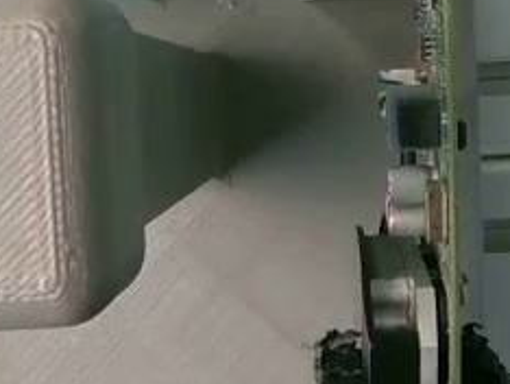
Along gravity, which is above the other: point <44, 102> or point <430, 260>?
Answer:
point <44, 102>
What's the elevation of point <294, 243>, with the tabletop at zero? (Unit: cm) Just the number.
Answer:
0.0
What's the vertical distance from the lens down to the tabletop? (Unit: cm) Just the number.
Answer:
21.3
